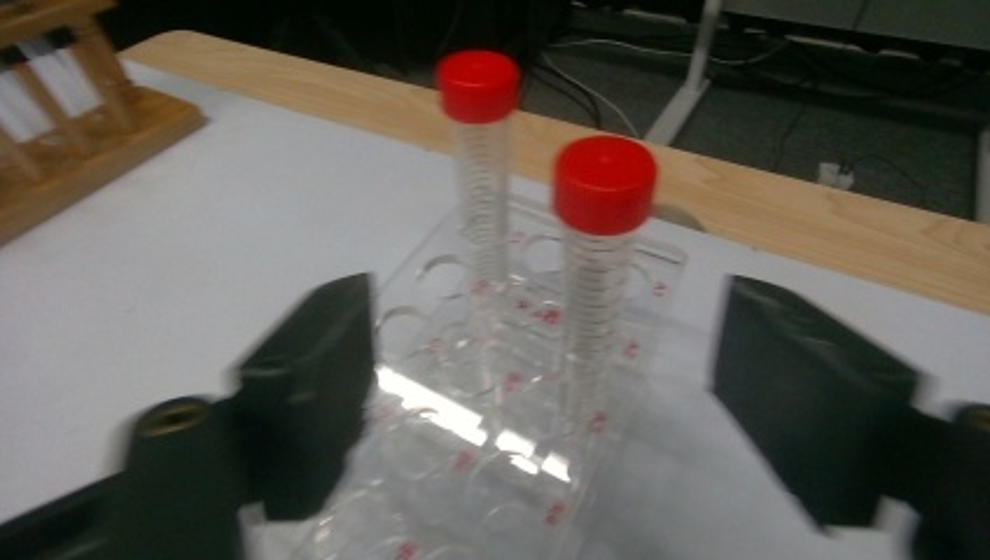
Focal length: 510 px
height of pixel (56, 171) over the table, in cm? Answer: 1.7 centimetres
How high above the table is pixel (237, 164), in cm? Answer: 0.0 centimetres
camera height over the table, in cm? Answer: 18.8 centimetres
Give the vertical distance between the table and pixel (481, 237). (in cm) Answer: 7.3 centimetres
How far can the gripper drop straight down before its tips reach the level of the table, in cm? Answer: 9.8 centimetres
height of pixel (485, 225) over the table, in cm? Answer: 7.7 centimetres
